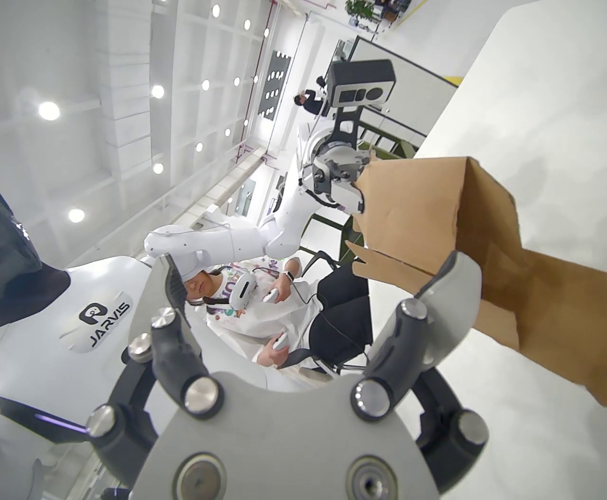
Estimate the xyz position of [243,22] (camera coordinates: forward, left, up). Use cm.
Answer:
(494.8, 121.7, 492.6)

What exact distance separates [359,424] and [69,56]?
4887 mm

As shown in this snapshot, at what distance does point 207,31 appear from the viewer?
167.71 inches

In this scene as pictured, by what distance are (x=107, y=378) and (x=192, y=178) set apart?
6.181m

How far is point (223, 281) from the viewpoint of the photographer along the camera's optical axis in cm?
101.5

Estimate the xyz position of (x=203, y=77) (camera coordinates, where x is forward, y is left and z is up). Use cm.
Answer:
(469.3, 199.3, 339.0)

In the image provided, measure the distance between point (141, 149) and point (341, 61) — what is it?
5.307 m

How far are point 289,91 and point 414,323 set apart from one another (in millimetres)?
6956

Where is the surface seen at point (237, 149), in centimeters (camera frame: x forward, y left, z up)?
(677.0, 177.3, 261.0)

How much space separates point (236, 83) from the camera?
18.597 feet

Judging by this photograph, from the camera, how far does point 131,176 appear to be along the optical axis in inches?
170.04

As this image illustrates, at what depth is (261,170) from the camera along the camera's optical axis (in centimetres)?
643.2

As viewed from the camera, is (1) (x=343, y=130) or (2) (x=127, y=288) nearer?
(1) (x=343, y=130)

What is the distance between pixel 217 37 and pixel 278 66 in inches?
66.62

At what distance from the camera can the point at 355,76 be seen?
8.81 inches

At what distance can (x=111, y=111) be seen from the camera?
11.652 feet

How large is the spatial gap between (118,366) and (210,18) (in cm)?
605.6

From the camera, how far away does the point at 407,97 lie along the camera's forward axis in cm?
125.9

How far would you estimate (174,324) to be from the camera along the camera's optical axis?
0.074m

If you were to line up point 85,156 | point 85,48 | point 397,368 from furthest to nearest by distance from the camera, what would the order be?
1. point 85,156
2. point 85,48
3. point 397,368

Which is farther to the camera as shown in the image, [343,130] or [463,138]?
[463,138]

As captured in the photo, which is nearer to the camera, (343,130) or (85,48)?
(343,130)

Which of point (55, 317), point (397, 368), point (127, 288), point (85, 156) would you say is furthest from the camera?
point (85, 156)
